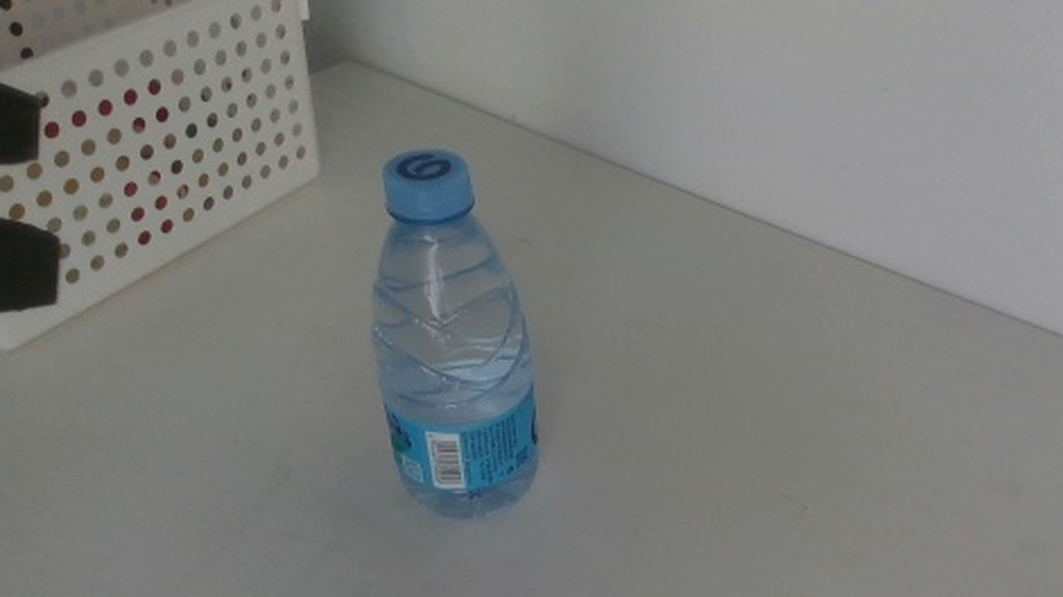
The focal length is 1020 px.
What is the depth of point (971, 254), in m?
0.602
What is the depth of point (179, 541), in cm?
46.1
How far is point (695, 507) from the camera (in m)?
0.485
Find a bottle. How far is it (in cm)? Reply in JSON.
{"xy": [455, 340], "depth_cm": 40.8}
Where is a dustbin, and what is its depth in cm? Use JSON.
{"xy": [168, 136], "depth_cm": 57.7}
